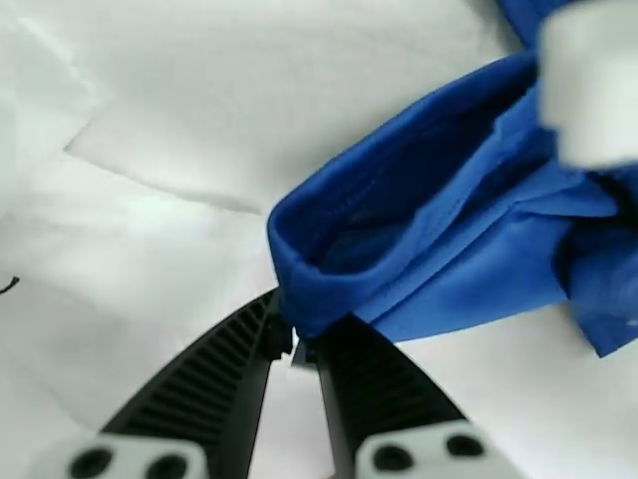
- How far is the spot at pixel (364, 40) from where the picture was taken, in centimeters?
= 19.3
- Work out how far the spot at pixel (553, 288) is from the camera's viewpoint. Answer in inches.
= 8.2
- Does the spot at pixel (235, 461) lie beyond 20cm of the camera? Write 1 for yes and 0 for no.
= 0
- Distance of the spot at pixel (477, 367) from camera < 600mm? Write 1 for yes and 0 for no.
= 1
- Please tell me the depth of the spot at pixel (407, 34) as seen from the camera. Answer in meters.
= 0.191
